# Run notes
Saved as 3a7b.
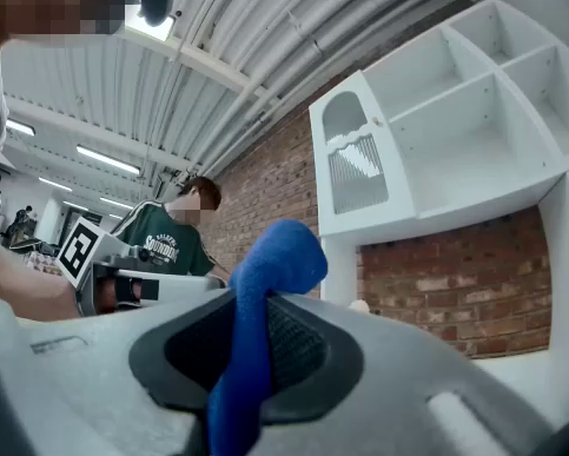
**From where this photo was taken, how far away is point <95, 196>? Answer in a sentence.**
The camera is separated from point <95, 196> by 2.89 metres.

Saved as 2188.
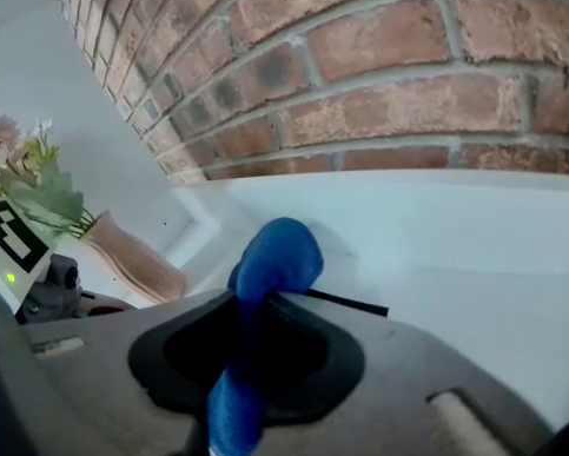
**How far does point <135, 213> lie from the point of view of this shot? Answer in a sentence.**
Looking through the camera, point <135, 213> is about 0.23 metres away.

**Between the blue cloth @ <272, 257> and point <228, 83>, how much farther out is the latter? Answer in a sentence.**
From the camera, point <228, 83> is more distant than the blue cloth @ <272, 257> by 0.04 metres.

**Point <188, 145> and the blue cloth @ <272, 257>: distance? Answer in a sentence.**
A straight line from point <188, 145> to the blue cloth @ <272, 257> would be 0.29 metres long.

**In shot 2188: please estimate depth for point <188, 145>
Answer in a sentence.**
The z-distance from the camera to point <188, 145> is 0.27 metres.

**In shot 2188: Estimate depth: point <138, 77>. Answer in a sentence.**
The distance between the lens and point <138, 77> is 0.17 metres.

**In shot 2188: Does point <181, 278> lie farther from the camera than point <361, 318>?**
yes

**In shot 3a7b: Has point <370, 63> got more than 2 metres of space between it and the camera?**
no

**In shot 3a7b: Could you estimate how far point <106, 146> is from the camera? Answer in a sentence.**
From where the picture was taken, point <106, 146> is about 2.14 metres away.

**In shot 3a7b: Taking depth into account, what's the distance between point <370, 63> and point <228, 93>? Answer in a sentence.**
Point <370, 63> and point <228, 93> are 1.54 metres apart.

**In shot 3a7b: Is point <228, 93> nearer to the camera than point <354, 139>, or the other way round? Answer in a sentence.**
Between point <354, 139> and point <228, 93>, the one closer to the camera is point <354, 139>.

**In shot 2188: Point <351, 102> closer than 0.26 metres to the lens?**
yes

